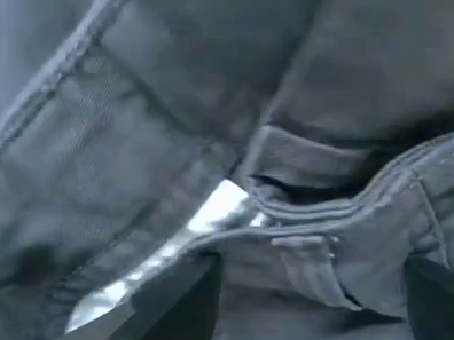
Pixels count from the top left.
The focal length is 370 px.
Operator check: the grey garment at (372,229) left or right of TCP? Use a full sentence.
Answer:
To line up with the grey garment at (372,229), the gripper must shift right.
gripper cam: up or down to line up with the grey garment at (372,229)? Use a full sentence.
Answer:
In my own camera frame, to point at the grey garment at (372,229) I have to go up.
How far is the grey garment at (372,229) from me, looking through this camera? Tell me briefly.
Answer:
The depth of the grey garment at (372,229) is 97 millimeters.
